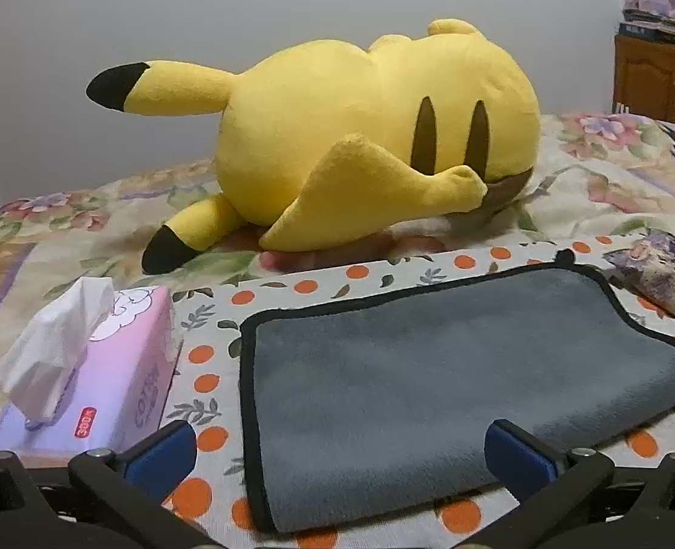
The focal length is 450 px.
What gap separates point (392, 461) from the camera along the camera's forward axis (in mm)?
211

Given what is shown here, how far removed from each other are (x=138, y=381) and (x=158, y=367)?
0.117 ft

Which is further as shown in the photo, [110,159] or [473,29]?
[110,159]

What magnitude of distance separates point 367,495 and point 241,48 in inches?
57.50

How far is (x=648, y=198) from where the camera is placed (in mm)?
572

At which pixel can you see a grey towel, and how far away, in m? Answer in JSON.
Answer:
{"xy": [455, 385], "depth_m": 0.267}

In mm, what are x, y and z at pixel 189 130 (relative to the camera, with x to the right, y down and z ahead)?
(-508, -506, 1448)

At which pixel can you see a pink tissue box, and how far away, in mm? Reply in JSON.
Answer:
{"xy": [98, 367], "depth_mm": 239}

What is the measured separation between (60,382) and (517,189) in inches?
19.17

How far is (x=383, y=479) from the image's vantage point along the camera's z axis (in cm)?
20.5

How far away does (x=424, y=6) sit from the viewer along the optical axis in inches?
52.44

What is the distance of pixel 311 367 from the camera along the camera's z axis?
0.29 metres

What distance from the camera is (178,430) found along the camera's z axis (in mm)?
124

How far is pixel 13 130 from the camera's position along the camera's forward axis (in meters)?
1.29

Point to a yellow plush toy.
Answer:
[370, 143]

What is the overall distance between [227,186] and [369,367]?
28.7cm

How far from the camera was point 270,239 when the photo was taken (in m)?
0.47

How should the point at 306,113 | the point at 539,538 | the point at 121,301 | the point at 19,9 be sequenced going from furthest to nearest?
the point at 19,9 > the point at 306,113 > the point at 121,301 > the point at 539,538

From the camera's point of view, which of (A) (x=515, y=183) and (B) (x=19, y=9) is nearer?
(A) (x=515, y=183)

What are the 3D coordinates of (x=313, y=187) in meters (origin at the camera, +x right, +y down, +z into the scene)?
(-0.021, -0.077, 0.397)
